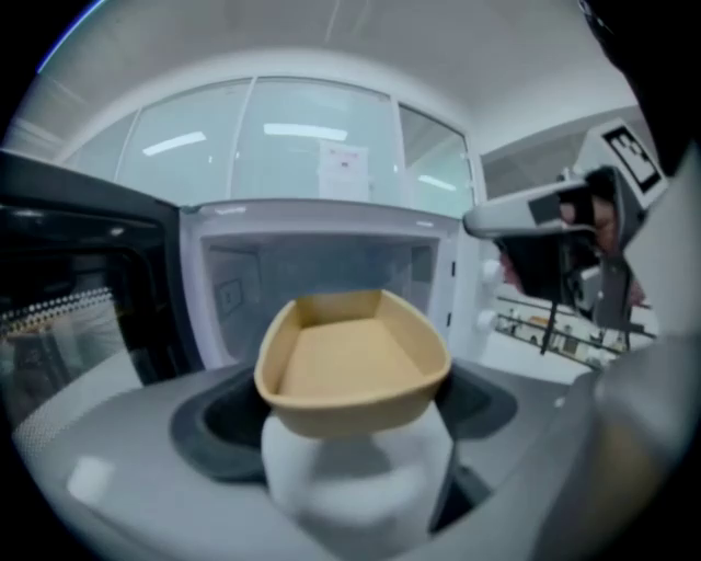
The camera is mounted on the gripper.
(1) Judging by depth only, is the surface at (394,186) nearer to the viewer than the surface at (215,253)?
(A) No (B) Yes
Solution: (A)
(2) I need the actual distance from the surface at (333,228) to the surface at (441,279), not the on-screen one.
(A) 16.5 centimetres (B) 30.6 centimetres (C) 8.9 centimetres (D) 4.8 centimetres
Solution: (A)
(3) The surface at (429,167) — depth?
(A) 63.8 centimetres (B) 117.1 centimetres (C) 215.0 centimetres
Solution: (B)
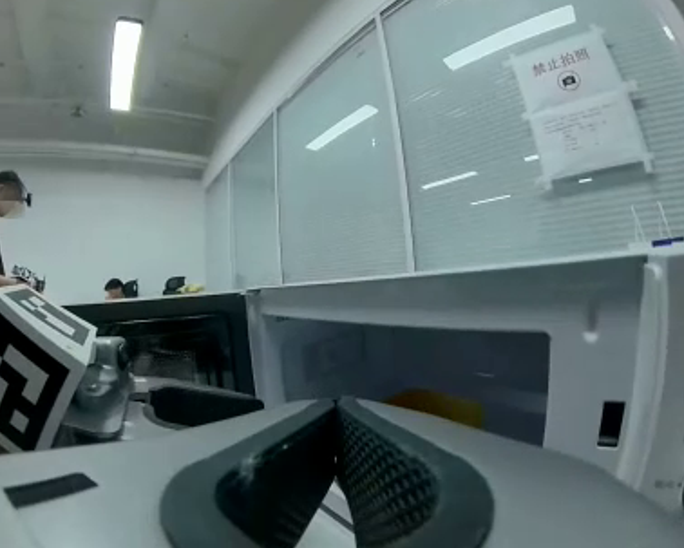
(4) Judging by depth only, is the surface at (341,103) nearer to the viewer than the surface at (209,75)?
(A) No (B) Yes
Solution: (B)
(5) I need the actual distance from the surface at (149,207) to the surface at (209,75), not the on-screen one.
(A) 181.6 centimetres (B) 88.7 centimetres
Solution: (A)
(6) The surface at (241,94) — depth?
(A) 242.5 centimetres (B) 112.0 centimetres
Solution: (A)
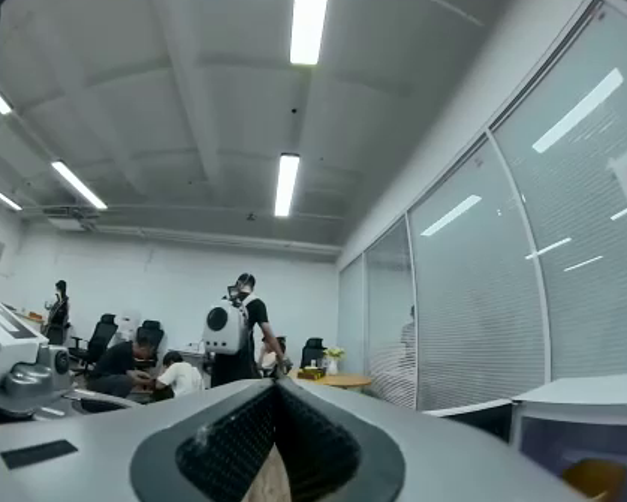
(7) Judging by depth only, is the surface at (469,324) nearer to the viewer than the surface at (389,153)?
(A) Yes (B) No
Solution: (A)
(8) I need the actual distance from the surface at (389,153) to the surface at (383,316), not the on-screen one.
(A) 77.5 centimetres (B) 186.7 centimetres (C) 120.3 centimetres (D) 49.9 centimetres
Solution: (B)
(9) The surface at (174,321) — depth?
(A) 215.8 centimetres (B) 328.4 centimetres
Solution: (B)
